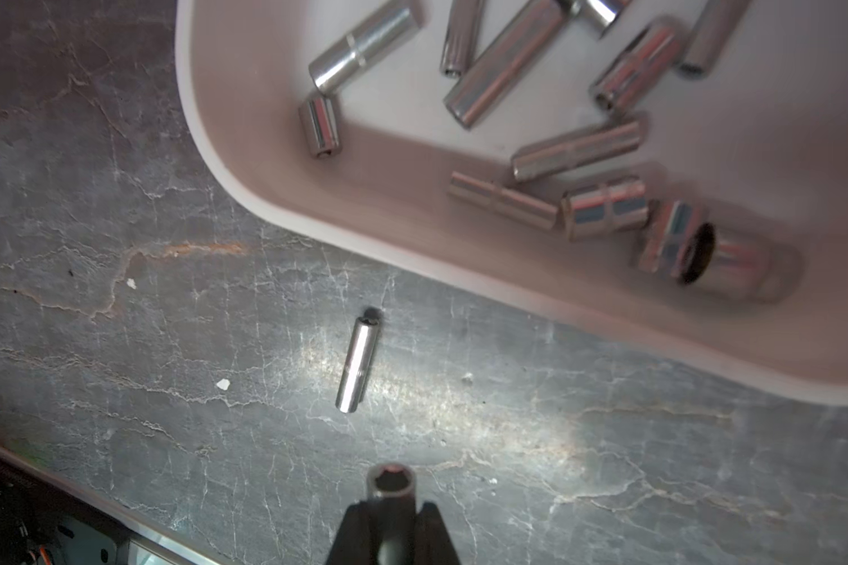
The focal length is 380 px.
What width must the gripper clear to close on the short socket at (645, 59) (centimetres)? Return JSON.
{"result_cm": 1.7}
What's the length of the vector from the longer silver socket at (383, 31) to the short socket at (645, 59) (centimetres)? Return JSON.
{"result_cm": 10.6}
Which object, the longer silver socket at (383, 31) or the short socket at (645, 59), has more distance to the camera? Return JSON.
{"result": "longer silver socket"}
